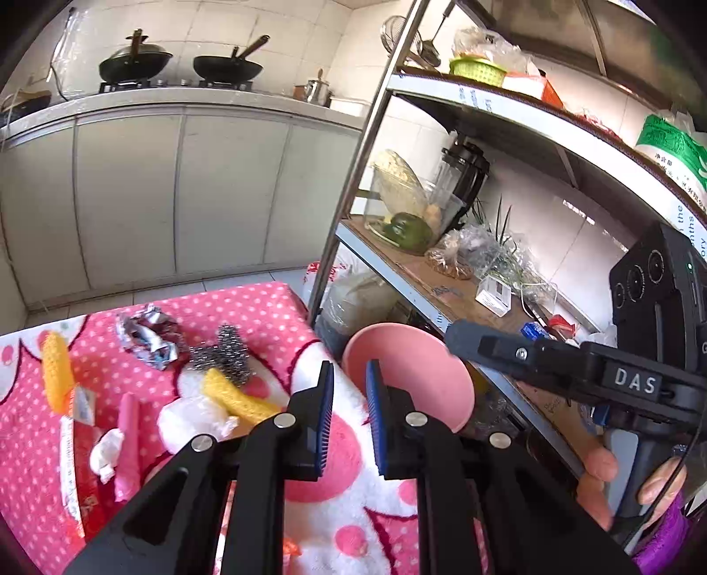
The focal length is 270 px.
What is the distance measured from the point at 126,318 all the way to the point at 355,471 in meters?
0.274

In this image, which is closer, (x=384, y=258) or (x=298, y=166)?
(x=384, y=258)

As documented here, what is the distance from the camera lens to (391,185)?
0.569m

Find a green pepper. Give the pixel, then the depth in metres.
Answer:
(406,230), 0.574 metres

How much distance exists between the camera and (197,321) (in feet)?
0.978

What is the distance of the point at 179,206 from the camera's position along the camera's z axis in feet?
2.547

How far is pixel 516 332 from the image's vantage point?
45.7 cm

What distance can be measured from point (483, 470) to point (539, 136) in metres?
0.442

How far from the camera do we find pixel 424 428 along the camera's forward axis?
76 millimetres

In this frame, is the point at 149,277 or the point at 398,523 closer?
the point at 398,523

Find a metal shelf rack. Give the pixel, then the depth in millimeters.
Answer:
(353, 177), 597 millimeters

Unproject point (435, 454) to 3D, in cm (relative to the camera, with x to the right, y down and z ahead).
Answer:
(2.3, 4.2, 6.4)

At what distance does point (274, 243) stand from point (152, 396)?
1003 mm

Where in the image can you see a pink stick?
[126, 442]

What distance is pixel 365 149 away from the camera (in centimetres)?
55.7

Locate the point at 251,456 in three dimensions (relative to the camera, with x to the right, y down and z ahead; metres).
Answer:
(-0.027, 0.042, 0.062)

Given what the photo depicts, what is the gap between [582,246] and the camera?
0.515 metres

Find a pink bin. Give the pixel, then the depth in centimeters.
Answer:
(406, 375), 52.8 centimeters

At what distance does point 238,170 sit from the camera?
0.830 m

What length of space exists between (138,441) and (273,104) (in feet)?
3.197

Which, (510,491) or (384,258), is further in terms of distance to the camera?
(384,258)

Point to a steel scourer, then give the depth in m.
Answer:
(228, 353), 0.254 m

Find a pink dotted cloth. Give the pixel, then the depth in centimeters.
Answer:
[247,309], 34.2 centimeters
